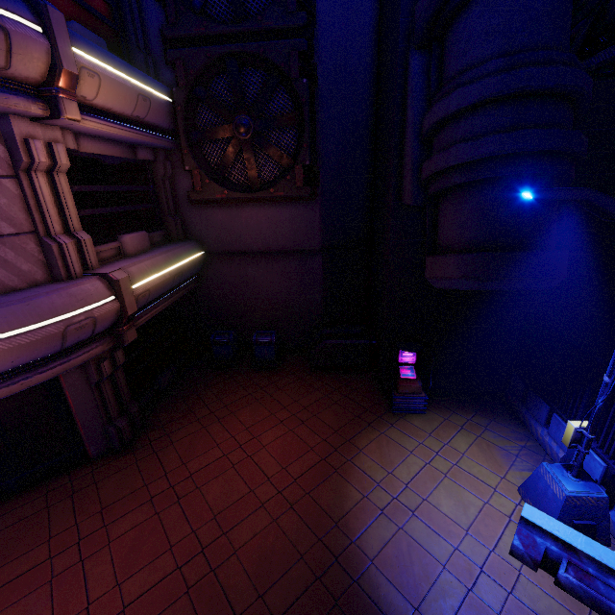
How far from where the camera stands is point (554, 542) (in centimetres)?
503

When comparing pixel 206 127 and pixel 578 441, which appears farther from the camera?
pixel 206 127

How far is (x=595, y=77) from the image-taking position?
23.4ft

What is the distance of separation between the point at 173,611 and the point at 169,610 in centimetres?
7

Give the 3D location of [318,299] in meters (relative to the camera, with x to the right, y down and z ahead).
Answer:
(0.43, -0.32, 11.88)

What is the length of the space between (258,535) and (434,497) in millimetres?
3739

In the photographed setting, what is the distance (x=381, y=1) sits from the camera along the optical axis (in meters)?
10.0

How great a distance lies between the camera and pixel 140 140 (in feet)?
27.8

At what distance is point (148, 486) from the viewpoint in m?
7.07

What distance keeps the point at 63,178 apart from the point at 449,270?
821cm

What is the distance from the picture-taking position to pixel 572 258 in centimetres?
828

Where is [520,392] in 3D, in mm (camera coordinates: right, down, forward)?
(6035, 2411, 8719)

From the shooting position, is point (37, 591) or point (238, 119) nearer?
point (37, 591)

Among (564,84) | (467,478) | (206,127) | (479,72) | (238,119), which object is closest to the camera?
(564,84)

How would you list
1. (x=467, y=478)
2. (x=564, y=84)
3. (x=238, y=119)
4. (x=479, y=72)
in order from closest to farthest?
(x=564, y=84) < (x=479, y=72) < (x=467, y=478) < (x=238, y=119)

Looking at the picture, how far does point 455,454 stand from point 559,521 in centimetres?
224

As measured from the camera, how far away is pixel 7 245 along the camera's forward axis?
18.6ft

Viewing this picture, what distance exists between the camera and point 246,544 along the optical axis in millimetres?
5848

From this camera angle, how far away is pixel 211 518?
6.34m

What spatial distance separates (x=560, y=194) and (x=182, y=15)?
33.3 ft

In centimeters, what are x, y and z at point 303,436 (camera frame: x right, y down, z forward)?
(-12, 350, 832)

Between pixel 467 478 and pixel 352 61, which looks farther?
pixel 352 61

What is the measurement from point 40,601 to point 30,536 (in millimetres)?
1490
